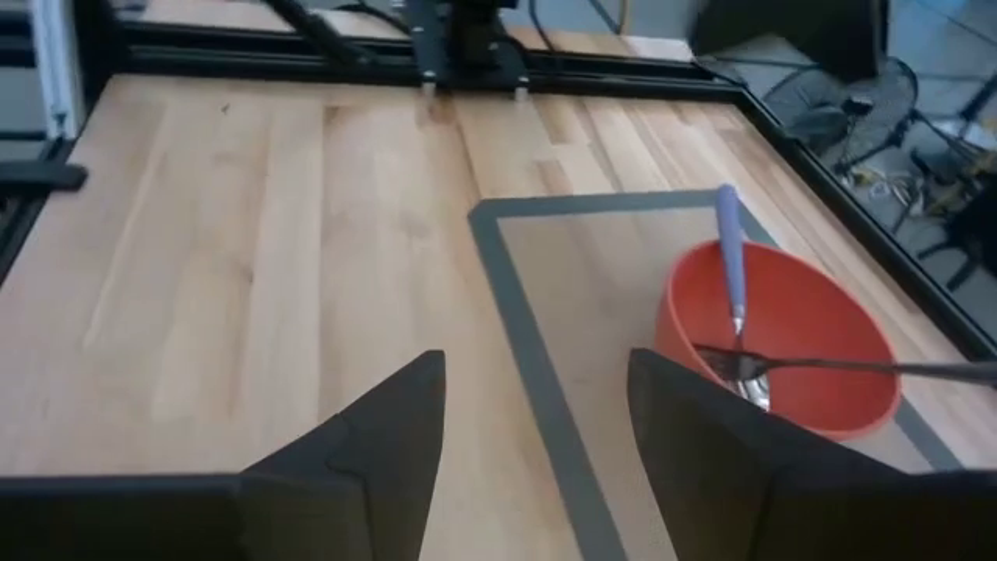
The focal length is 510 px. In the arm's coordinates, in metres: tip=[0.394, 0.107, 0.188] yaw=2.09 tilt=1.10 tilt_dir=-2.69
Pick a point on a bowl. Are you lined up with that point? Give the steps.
Bowl: pixel (779, 351)
Going straight down, the gripper lands: below the image
Gap right in the image ≈ 0.229 m
Gap up in the image ≈ 0.156 m
Image right, in the arm's axes = (cos(yaw), sin(yaw)) = (cos(2.09), sin(2.09)) = (-0.496, 0.868)
Image up, in the arm's axes = (-sin(yaw), cos(yaw)) = (-0.868, -0.496)
Move = gap right × image right + gap up × image up = 0.229 × (-0.496, 0.868) + 0.156 × (-0.868, -0.496) = (-0.249, 0.121) m
Goal = tip + move = (0.394, 0.107) + (-0.249, 0.121) = (0.145, 0.228) m
Distance to move = √((-0.249)² + 0.121²) = 0.277 m
Lined up (within 0.02 m)? 0.277 ≥ 0.02, so no
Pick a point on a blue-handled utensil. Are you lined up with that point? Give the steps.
Blue-handled utensil: pixel (728, 256)
Going straight down, the gripper lands: below the image
Gap right in the image ≈ 0.168 m
Gap up in the image ≈ 0.187 m
Image right, in the arm's axes = (cos(yaw), sin(yaw)) = (cos(2.09), sin(2.09)) = (-0.496, 0.868)
Image up, in the arm's axes = (-sin(yaw), cos(yaw)) = (-0.868, -0.496)
Move = gap right × image right + gap up × image up = 0.168 × (-0.496, 0.868) + 0.187 × (-0.868, -0.496) = (-0.246, 0.053) m
Goal = tip + move = (0.394, 0.107) + (-0.246, 0.053) = (0.148, 0.160) m
Distance to move = √((-0.246)² + 0.053²) = 0.252 m
Lined up (within 0.02 m)? 0.252 ≥ 0.02, so no
